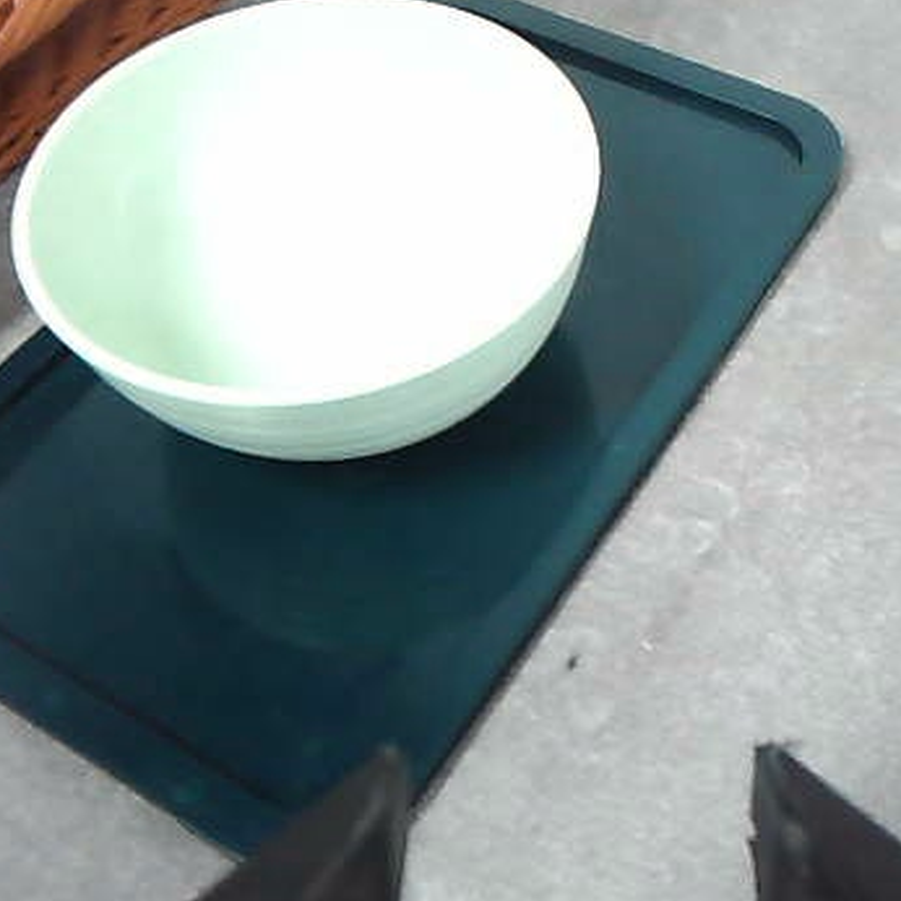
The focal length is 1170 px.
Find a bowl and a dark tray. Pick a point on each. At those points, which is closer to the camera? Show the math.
Bowl: pixel (305, 222), depth ≈ 32.0 cm
Dark tray: pixel (220, 623), depth ≈ 27.6 cm
Comparison: 27.6 < 32.0
Answer: dark tray
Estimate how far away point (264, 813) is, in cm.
24.7
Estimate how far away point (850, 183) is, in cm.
35.3
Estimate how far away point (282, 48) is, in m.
0.303
